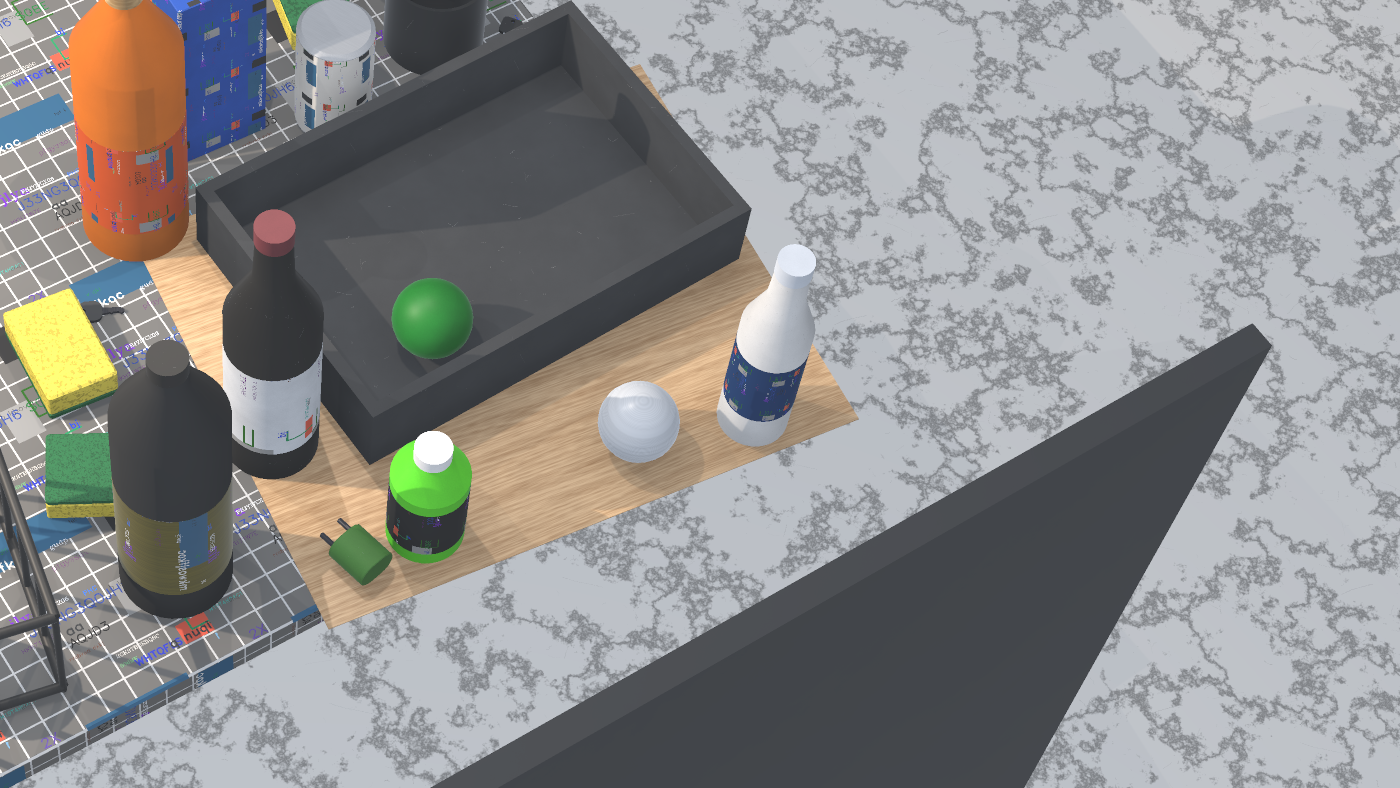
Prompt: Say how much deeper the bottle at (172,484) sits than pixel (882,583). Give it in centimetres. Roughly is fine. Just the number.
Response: 29

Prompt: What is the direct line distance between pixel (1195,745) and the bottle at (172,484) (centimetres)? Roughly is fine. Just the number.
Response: 142

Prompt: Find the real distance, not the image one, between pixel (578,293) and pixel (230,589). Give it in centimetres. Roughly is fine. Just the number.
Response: 37

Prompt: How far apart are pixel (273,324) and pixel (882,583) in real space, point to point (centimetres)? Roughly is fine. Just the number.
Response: 59

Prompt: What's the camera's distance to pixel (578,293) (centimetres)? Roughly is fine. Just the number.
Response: 236

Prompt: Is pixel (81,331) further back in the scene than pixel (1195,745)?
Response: nope

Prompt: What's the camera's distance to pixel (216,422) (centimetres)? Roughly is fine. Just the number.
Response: 206

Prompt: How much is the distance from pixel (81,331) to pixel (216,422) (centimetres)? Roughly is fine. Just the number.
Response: 32

